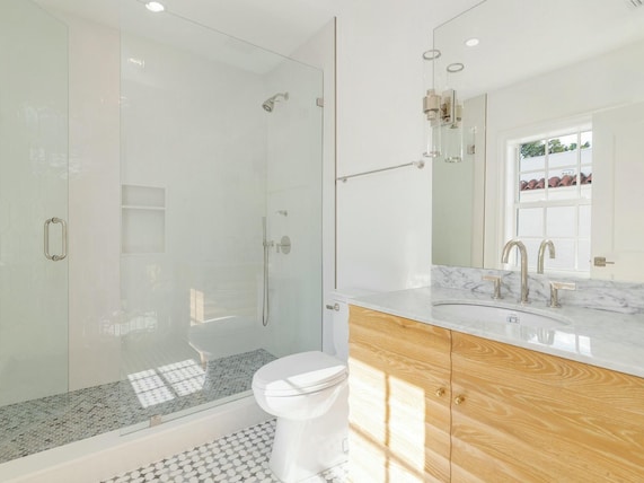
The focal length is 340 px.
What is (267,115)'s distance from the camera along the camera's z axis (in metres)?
2.48

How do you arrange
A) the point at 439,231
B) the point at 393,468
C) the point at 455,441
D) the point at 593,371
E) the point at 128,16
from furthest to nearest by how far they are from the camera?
the point at 128,16 > the point at 439,231 > the point at 393,468 > the point at 455,441 > the point at 593,371

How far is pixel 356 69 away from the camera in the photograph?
7.03ft

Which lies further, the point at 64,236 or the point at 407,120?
the point at 64,236

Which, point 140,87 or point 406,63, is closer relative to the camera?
point 406,63

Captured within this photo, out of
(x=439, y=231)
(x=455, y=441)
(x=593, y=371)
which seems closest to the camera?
(x=593, y=371)

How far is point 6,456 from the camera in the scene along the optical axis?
1.57 m

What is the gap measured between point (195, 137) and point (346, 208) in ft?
3.78

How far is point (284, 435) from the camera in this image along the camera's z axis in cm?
155

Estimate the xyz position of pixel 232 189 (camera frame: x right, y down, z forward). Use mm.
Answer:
(-625, -371, 2404)

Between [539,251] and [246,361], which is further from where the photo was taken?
[246,361]

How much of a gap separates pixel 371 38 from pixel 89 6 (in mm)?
1800

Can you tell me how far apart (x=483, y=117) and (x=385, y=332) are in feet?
3.48

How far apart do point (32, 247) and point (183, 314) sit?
96 cm

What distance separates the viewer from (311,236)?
8.16 feet

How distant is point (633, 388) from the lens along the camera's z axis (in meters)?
0.66

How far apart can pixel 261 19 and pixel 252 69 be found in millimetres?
317

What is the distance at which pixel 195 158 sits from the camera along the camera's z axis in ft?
7.71

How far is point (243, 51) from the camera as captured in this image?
2.34 m

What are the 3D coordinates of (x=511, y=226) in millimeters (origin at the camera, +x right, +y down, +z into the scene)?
(806, -65, 1398)

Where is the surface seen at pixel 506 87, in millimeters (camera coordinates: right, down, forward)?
(794, -660, 1411)

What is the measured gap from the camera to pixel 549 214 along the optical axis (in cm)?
128

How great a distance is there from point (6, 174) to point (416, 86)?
233cm
